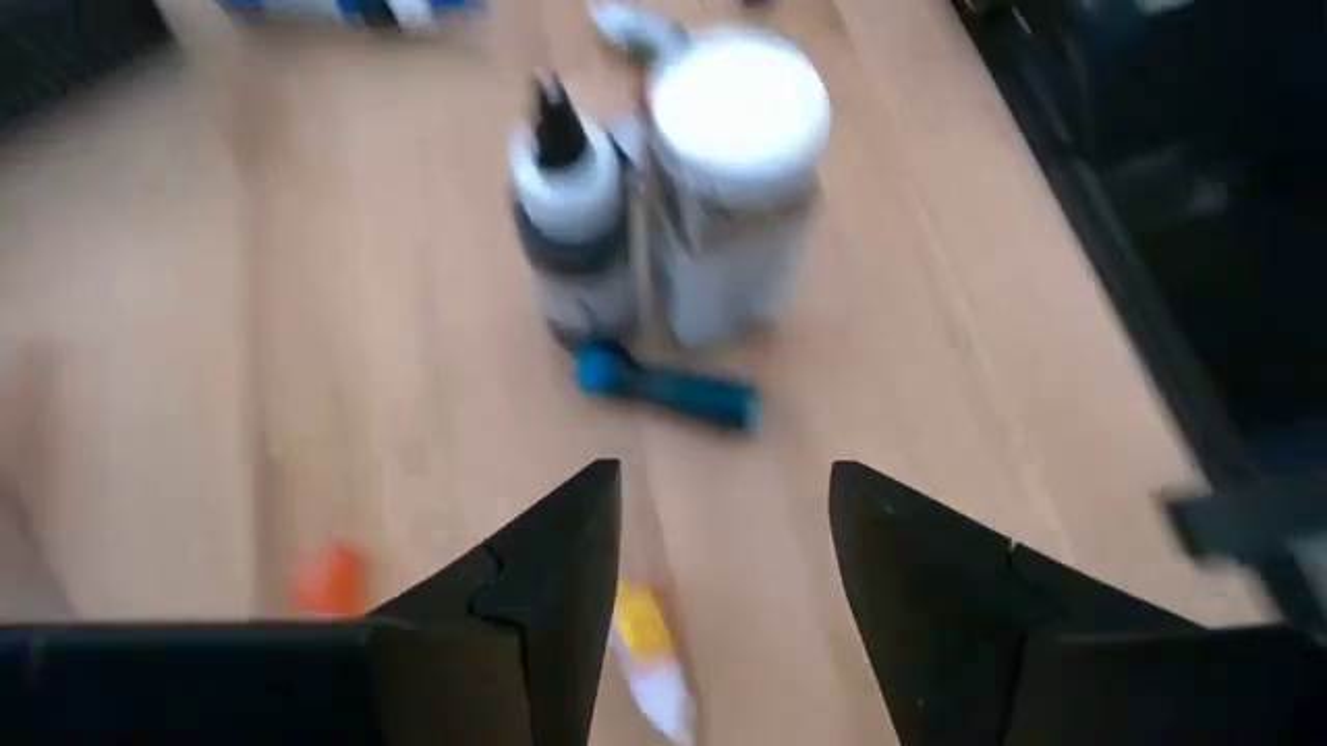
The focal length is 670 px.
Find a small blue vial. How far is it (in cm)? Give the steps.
Pixel: (668, 388)
Endpoints: (572, 359), (760, 413)
Size in pixels = sqrt((760 - 572)^2 + (413 - 359)^2) = 196 px
Physical size: about 7.0 cm
Distance = focal length * physical size / size in pixels = 670 * 7.0 / 196 = 23.9 cm
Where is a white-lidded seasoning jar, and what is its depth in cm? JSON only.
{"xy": [730, 177], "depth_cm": 16.9}
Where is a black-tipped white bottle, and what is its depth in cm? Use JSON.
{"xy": [565, 197], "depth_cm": 17.4}
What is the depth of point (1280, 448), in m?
0.262
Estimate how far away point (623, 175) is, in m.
0.186
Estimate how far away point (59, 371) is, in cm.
25.1
